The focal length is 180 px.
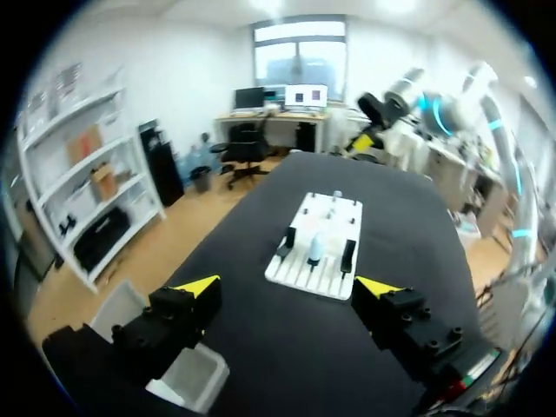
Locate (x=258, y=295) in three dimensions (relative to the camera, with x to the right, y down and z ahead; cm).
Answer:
(-4.7, 14.3, 28.7)

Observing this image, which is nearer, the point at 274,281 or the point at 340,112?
the point at 274,281

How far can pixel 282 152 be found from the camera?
281.0cm

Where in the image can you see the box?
(187, 378)

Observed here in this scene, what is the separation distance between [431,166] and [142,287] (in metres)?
2.78

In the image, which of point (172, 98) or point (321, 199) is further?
point (172, 98)

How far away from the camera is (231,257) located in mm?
356

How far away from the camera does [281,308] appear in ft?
0.88

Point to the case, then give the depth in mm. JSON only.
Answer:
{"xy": [317, 250], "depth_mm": 312}

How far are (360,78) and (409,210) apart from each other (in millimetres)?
2602

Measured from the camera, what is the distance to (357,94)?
2.17 meters

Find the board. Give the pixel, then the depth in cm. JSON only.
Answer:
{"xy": [323, 281], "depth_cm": 30.0}

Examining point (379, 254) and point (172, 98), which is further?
point (172, 98)

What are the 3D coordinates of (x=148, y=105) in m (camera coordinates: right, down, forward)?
(-1.488, -1.151, 1.288)

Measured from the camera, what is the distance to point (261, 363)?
19.2 centimetres

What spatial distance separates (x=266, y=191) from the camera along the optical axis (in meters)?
0.56

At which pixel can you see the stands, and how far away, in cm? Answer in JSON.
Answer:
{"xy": [347, 255], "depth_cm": 32.3}

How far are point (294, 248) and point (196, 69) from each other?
2.65 m

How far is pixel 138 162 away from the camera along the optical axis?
1.26 m

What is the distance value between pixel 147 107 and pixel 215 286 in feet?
7.26

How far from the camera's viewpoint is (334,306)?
265mm
